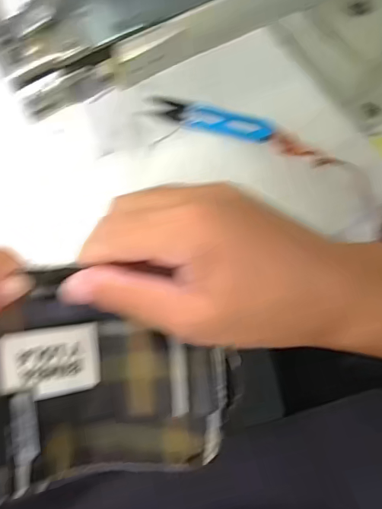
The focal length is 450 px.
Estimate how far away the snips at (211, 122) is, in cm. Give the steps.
Edges: (150, 102), (277, 130)
Actual size ≈ 10.4 cm
Size in the image = √((277 - 150)² + (130 - 102)²) = 130 px
Distance from the camera = focal length × actual size / size in the image = 450 × 10.4 / 130 = 36.0 cm
